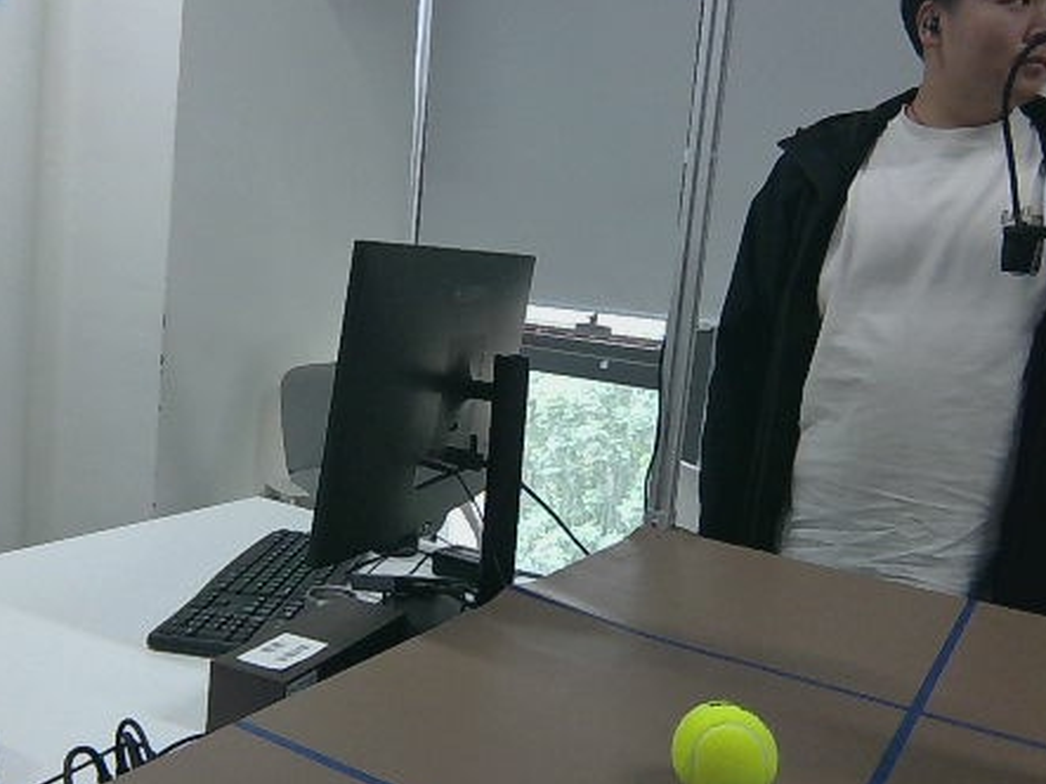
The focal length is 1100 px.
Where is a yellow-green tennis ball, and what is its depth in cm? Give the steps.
Pixel: (723, 745)
Edges: (677, 732), (774, 780)
Span in pixels = √((774 − 677)² + (780 − 732)²) = 108 px
Real span ≈ 6.8 cm
Depth = focal length × real span ÷ span in pixels = 1100 × 6.8 ÷ 108 = 69.3 cm
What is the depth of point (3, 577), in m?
1.322
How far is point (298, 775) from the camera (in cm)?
71.4
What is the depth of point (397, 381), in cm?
112.8
